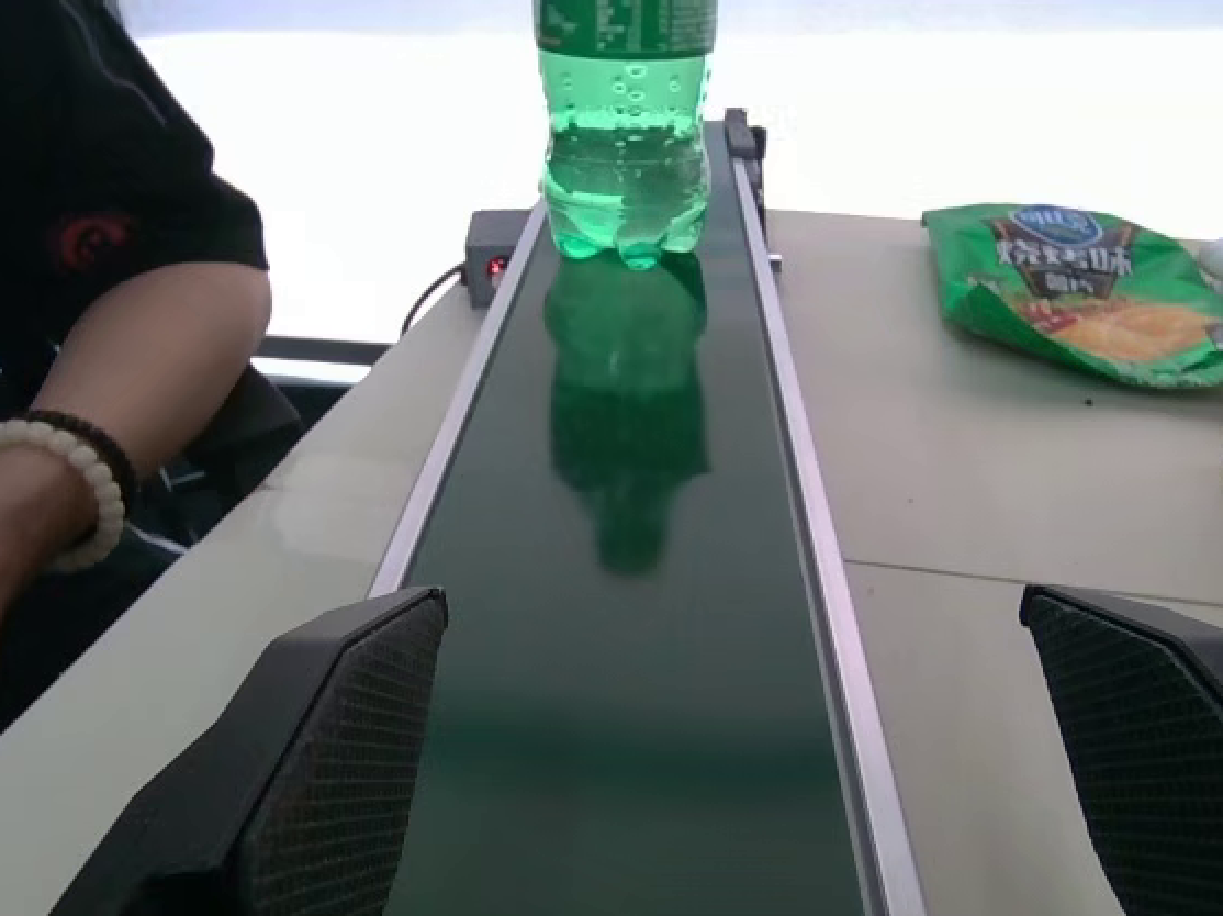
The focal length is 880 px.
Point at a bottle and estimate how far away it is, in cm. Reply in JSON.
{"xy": [624, 64], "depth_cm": 26.5}
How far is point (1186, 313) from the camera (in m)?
0.418
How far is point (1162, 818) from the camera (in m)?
0.076
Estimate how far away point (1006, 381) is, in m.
0.393
